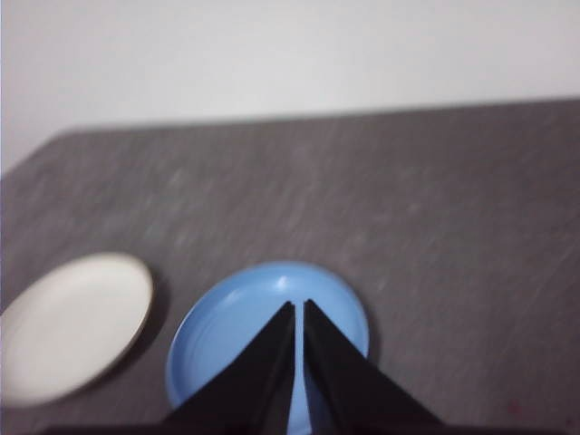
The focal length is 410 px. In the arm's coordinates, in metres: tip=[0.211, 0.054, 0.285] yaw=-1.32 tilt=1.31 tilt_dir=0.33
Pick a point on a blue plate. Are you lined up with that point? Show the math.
Blue plate: pixel (224, 321)
Going straight down, the gripper lands: below the image
Gap right in the image ≈ -0.145 m
Gap up in the image ≈ 0.209 m
Image right, in the arm's axes = (cos(yaw), sin(yaw)) = (cos(-1.32), sin(-1.32)) = (0.248, -0.969)
Image up, in the arm's axes = (-sin(yaw), cos(yaw)) = (0.969, 0.248)
Move = gap right · image right + gap up · image up = -0.145 · (0.248, -0.969) + 0.209 · (0.969, 0.248) = (0.167, 0.192) m
New position = tip + move = (0.211, 0.054) + (0.167, 0.192) = (0.378, 0.246) m
Distance to move = √(0.167² + 0.192²) = 0.254 m
Lined up (within 0.02 m)? 0.254 ≥ 0.02, so no
